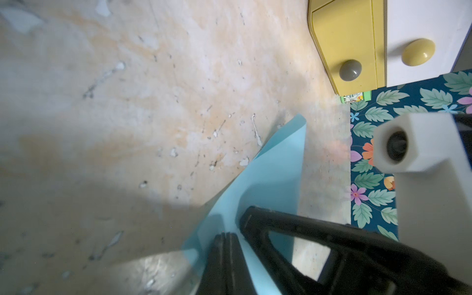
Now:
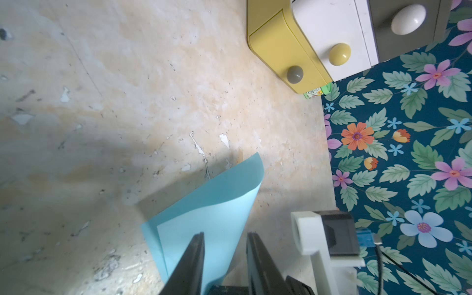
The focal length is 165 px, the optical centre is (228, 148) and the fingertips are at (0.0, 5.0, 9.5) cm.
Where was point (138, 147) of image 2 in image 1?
[196, 120]
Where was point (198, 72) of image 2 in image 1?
[266, 37]
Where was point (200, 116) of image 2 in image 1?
[263, 96]
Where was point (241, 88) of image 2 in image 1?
[299, 73]
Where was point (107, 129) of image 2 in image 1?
[160, 82]
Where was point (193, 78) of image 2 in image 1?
[260, 43]
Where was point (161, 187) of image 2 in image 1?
[217, 185]
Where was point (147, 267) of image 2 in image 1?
out of view
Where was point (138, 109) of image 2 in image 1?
[201, 64]
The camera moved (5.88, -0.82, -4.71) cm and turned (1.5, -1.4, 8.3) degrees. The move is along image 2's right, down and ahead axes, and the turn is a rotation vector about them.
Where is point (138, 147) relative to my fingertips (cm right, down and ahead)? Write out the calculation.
In image 1: (196, 120)
Lens distortion: small
Corrected for the turn = (196, 120) rotated by (-1.5, 1.4, -8.3) degrees = (197, 129)
Disparity in x = 197 − 138 = 59 px
Pixels from centre = 197 − 228 = -31 px
Depth = (focal length × move right − pixels from centre × move ahead) / disparity = (165 × 5.88 − (-31) × (-4.71)) / 59 = (970.2 − 146.01) / 59 = 824.19 / 59 = 14.0 cm
Right of the camera = (x − centre x) × depth / focal length = (138 − 228) × 14.0 / 165 = -7.6 cm
Down from the camera = (y − centre y) × depth / focal length = (147 − 148) × 14.0 / 165 = -0.1 cm
Offset = (right, down, depth) − fingertips = (-7.6, -0.1, 14.0) − (0.0, 5.0, 9.5) = (-7.6, -5.1, 4.5) cm
If I closed now, would that point be between the fingertips? no
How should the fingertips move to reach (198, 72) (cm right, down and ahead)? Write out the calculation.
In image 1: (266, 37)
Lens distortion: small
Corrected for the turn = (266, 37) rotated by (-1.5, 1.4, -8.3) degrees = (254, 38)
Disparity in x = 254 − 198 = 56 px
Pixels from centre = 254 − 228 = 26 px
Depth = (focal length × move right − pixels from centre × move ahead) / disparity = (165 × 5.88 − 26 × (-4.71)) / 56 = (970.2 − (-122.46)) / 56 = 1092.66 / 56 = 19.5 cm
Right of the camera ≈ -3.5 cm
Down from the camera ≈ -8.4 cm
Offset = (right, down, depth) − fingertips = (-3.5, -8.4, 19.5) − (0.0, 5.0, 9.5) = (-3.5, -13.4, 10.0) cm
If I closed now, would that point be between the fingertips? no
